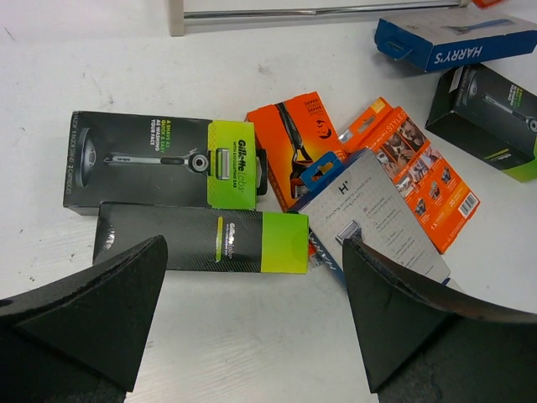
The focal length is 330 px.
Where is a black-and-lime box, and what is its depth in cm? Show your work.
Position in the image: (210, 239)
Edge pixels: (96, 234), (307, 245)
Size in the image = sqrt((307 - 96)^2 + (245 - 234)^2) = 211 px
Actual size: about 17.8 cm
Distance = focal length * actual size / size in the image = 330 * 17.8 / 211 = 27.8 cm
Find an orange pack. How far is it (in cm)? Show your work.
Position in the image: (442, 203)
Edge pixels: (361, 115), (462, 226)
Size in the image = sqrt((462 - 361)^2 + (226 - 115)^2) = 150 px
Actual size: about 19.7 cm
Distance = focal length * actual size / size in the image = 330 * 19.7 / 150 = 43.3 cm
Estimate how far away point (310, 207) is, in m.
0.338
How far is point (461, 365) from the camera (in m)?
0.060
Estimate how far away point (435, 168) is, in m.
0.428
